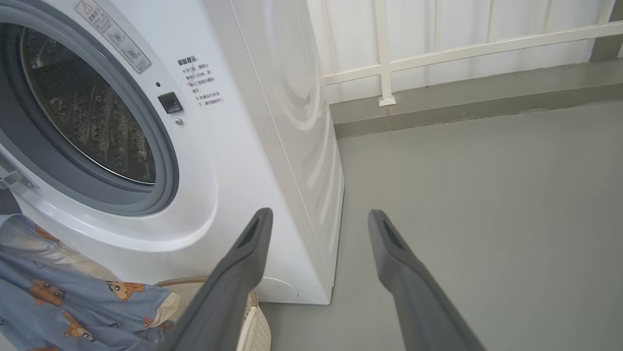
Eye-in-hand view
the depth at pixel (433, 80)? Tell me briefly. Depth: 39.3 in.
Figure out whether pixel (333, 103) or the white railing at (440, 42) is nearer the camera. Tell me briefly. The white railing at (440, 42) is the nearer one.
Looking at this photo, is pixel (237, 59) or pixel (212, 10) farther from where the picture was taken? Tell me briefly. I think pixel (237, 59).
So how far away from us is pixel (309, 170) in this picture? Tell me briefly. About 16.6 in.
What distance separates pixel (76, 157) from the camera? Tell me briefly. About 17.1 in.
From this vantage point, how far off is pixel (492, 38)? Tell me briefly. Approximately 32.6 in.
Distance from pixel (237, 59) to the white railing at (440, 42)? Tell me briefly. I get 35.9 in.
